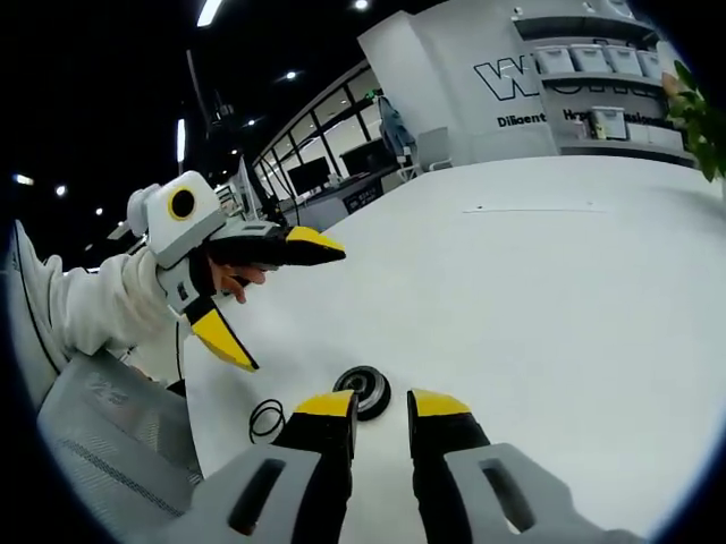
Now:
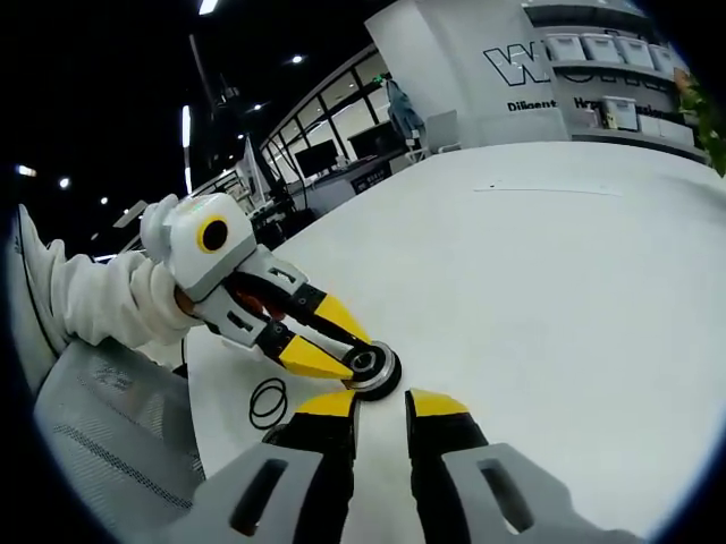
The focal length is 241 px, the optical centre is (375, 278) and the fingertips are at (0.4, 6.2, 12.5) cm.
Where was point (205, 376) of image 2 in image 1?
[204, 394]
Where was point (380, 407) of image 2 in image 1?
[371, 426]
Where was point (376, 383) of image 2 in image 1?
[367, 405]
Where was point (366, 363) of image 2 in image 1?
[358, 386]
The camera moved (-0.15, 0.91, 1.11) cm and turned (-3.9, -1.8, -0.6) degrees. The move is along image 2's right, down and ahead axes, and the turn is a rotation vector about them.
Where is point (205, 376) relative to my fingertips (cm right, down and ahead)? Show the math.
Same point in image 1: (204, 394)
Lens distortion: too large to triangulate
Depth by eye ≈ 24.4 cm
Right of the camera ≈ -22.8 cm
Down from the camera ≈ 13.3 cm
From the fingertips = (right, down, depth) − fingertips = (-22.8, 13.3, 24.4) − (0.4, 6.2, 12.5) = (-23.2, 7.1, 11.9) cm
Would the fingertips close on that exact spot? no
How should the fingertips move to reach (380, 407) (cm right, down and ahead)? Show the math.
Same point in image 1: (371, 426)
Lens distortion: too large to triangulate
Depth by eye ≈ 14.3 cm
Right of the camera ≈ 0.3 cm
Down from the camera ≈ 8.6 cm
From the fingertips = (right, down, depth) − fingertips = (0.3, 8.6, 14.3) − (0.4, 6.2, 12.5) = (-0.1, 2.4, 1.8) cm
Would the fingertips close on that exact spot? no
